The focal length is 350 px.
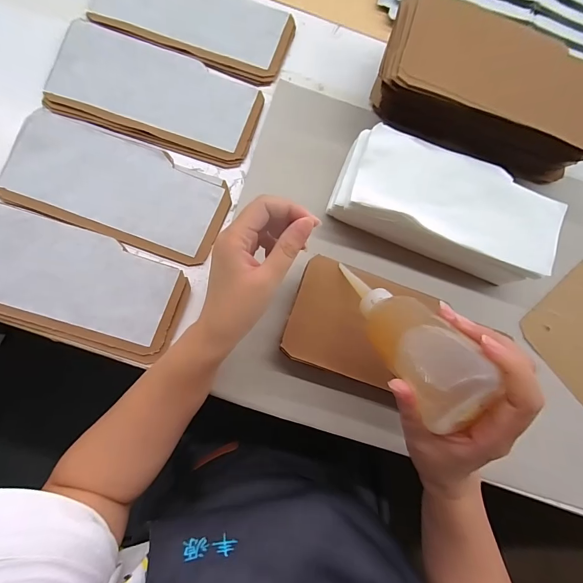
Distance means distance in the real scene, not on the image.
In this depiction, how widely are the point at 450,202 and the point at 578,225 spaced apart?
0.739 feet

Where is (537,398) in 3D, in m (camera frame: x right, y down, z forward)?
(0.146, 0.065, 0.209)

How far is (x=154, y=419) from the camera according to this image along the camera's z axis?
0.302m

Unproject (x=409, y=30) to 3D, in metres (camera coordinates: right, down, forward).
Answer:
(0.114, -0.254, 0.353)

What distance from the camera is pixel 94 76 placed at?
37.9 centimetres

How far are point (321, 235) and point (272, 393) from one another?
0.183 meters

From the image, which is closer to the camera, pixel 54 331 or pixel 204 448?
pixel 54 331

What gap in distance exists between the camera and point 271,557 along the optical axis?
0.259 m

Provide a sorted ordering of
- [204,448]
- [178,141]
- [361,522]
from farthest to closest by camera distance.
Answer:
[204,448] > [178,141] > [361,522]

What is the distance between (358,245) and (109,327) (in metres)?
0.277

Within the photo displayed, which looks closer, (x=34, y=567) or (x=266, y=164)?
(x=34, y=567)

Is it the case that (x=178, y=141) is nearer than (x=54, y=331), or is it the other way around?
(x=54, y=331)

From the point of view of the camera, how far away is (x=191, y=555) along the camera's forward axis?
239 millimetres

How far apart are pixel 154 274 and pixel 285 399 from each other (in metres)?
0.185

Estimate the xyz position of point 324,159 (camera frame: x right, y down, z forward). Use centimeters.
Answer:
(3.7, -15.2, 40.8)

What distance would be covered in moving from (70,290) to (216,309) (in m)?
0.182

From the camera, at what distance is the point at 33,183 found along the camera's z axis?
358 mm

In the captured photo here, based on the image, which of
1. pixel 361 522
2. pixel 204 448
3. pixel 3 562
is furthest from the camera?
pixel 204 448

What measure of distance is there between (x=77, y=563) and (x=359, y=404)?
10.15 inches

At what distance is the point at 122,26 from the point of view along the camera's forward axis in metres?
0.399

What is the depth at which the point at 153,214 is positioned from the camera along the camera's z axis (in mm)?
371

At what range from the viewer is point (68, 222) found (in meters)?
0.352

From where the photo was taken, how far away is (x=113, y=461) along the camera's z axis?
0.297 m
